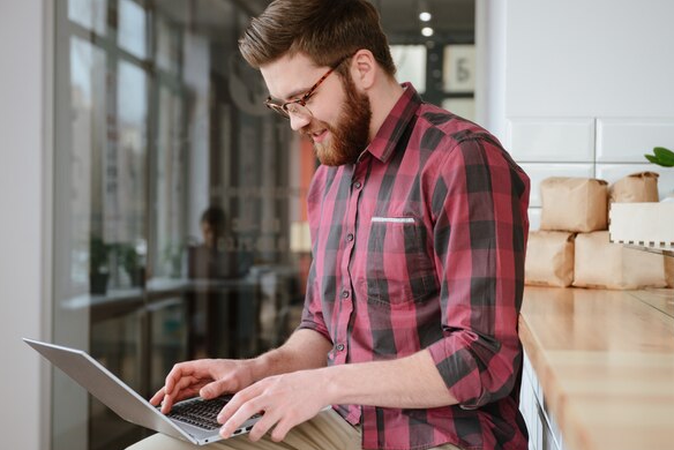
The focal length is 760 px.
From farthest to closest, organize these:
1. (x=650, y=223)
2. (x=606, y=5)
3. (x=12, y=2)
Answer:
(x=12, y=2)
(x=606, y=5)
(x=650, y=223)

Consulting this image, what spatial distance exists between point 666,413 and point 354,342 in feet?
2.16

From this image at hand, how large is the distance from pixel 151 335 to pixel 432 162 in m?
2.20

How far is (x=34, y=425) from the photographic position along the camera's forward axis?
295 cm

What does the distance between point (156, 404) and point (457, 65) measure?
1.96 m

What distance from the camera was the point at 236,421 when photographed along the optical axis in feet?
3.44

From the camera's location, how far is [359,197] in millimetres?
1408

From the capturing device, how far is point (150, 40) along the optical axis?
3109 millimetres

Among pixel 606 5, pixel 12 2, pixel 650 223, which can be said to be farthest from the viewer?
pixel 12 2

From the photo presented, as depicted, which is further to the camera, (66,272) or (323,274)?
(66,272)

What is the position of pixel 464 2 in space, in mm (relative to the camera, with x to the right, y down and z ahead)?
(487, -849, 2886)

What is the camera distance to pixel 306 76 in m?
1.42

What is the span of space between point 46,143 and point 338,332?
2054 millimetres

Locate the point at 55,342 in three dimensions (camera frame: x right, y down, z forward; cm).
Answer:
(-113, 47, 304)

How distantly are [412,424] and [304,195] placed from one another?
194cm

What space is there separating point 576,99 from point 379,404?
156cm

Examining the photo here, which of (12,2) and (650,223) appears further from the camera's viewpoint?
(12,2)

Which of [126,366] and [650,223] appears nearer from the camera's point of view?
[650,223]

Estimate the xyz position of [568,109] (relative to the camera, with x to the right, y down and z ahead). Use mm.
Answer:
(725, -363, 2366)

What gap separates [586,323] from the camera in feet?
4.65

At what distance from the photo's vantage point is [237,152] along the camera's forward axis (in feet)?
10.2

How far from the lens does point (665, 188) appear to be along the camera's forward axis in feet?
7.59

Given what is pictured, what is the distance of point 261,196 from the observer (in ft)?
10.2
